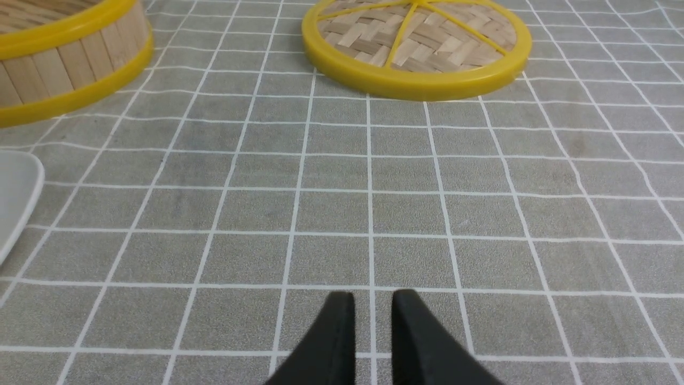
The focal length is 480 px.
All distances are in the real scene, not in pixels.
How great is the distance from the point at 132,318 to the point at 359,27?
322 mm

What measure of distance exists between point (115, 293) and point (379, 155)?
19.1cm

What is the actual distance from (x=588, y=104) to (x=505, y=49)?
3.44 inches

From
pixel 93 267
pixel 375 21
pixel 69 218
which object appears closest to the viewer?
pixel 93 267

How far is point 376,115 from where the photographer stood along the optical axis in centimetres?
39.1

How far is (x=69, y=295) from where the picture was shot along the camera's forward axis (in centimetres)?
25.7

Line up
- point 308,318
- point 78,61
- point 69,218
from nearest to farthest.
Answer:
point 308,318, point 69,218, point 78,61

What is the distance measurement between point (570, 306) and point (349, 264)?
0.120 meters

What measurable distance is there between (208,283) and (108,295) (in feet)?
0.168

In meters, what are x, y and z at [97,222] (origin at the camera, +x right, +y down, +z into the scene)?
(-0.155, 0.013, 0.297)

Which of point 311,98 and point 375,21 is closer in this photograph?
point 311,98

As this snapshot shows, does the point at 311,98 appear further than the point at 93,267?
Yes

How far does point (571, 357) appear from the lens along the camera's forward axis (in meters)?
0.237

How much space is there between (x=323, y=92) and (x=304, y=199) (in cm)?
13.7

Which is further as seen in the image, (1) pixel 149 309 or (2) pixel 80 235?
(2) pixel 80 235

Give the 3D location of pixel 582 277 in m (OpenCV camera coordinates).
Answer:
(0.129, 0.043, 0.273)

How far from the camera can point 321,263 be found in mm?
276

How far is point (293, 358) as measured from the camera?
0.084 m

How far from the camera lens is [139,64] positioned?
16.85 inches

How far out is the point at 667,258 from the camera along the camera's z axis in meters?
0.285

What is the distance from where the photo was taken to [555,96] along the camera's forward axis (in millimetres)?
419

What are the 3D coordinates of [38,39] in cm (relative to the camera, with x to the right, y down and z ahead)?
(-22.2, -11.4, 34.3)

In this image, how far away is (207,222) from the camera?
11.72 inches
